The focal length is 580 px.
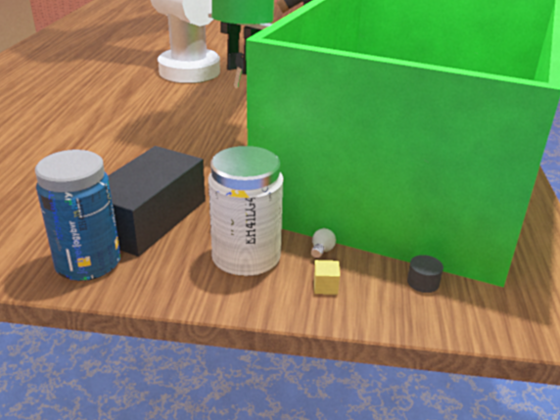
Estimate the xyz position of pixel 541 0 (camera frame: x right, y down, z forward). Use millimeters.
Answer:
(369, -295, 802)

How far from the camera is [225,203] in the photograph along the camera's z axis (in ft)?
1.844

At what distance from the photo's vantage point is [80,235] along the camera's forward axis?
0.565m

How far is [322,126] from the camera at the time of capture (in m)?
0.598

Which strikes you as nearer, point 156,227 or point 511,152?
point 511,152

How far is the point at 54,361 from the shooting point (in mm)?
1737

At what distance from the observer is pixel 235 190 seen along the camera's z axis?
55.6 cm

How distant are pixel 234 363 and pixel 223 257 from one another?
3.991 feet

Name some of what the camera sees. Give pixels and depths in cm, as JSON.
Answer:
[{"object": "jar", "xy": [77, 214], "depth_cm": 55.2}, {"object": "bulb", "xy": [322, 242], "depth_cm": 63.5}, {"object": "cube", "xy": [326, 277], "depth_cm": 58.1}, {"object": "cap", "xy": [425, 273], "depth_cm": 58.6}]

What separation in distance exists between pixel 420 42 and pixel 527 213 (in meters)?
0.330

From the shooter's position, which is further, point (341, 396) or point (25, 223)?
point (341, 396)

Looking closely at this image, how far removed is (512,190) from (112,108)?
67.9cm

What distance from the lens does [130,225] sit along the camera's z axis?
616 mm

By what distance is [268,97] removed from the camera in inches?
23.89

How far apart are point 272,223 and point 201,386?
3.976 ft

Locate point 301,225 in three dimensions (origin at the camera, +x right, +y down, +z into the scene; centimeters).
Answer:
(2.5, 1.8, 67.5)

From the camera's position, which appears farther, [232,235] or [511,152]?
[232,235]

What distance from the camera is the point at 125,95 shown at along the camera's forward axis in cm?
102.5
